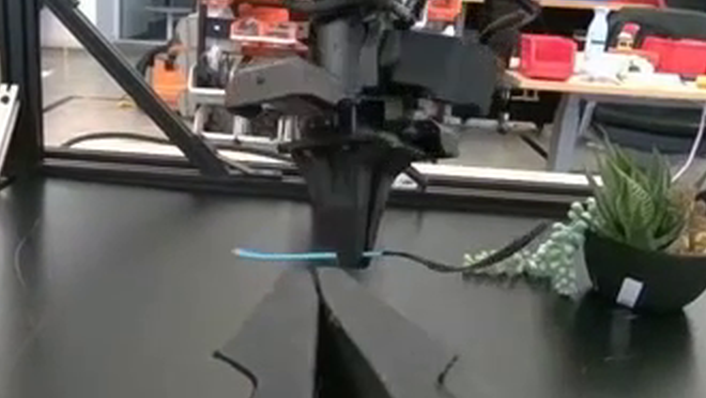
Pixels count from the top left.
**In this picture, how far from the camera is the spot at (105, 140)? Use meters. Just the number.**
0.86

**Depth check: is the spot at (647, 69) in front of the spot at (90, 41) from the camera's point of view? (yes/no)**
no

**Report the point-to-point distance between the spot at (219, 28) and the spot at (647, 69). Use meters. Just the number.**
1.45

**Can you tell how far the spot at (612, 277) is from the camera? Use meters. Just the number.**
0.57

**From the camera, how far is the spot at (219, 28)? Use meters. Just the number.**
2.34

